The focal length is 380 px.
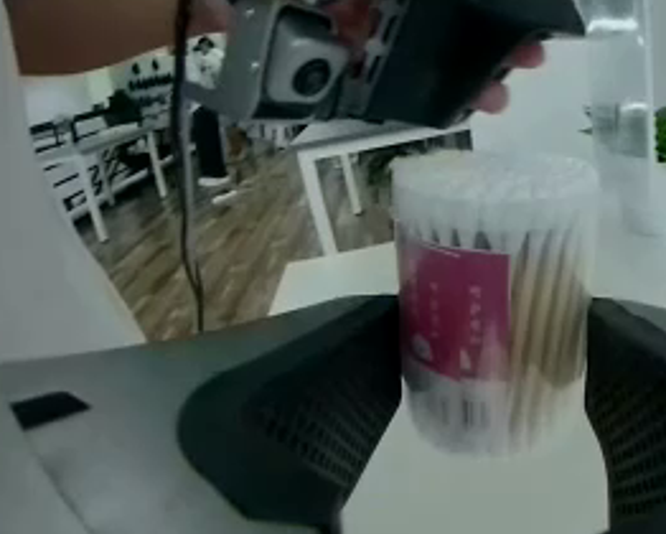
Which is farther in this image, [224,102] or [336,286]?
[336,286]

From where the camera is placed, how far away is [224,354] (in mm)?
81

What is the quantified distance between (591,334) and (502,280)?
0.032 metres

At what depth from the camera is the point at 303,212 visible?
330.6cm

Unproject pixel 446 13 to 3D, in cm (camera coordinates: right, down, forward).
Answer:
(3.6, -9.0, 11.5)

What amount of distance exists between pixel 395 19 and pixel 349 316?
0.106m

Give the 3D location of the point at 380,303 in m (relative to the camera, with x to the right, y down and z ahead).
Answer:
(0.012, 0.010, 0.104)

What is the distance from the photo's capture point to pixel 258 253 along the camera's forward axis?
283.2cm

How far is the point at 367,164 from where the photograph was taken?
3.887 metres

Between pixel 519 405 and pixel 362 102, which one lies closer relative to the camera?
pixel 519 405

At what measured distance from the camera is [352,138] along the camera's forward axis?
146.6 cm

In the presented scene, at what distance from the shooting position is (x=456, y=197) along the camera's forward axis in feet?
0.240

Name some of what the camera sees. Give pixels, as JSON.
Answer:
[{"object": "clear lid", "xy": [608, 13]}]

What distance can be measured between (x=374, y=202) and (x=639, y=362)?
3.042 m

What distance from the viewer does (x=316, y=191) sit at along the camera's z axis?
1554 millimetres

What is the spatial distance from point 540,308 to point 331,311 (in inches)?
1.91

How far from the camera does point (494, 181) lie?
75 mm

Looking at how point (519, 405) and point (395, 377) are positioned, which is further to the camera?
point (395, 377)
